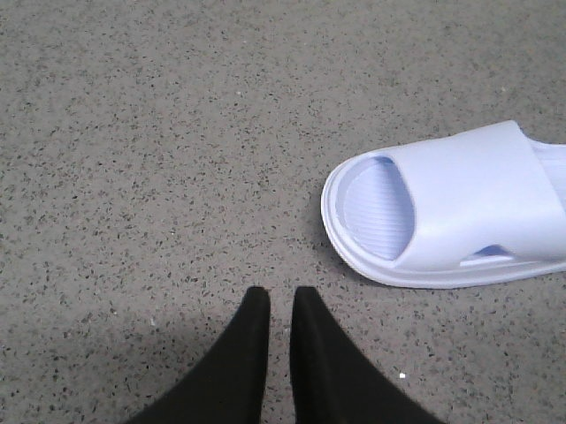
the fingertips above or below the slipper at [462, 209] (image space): Below.
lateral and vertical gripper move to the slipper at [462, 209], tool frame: 101 mm to the right / 21 mm down.
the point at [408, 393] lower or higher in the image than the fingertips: Lower.
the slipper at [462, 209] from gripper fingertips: 162 mm.
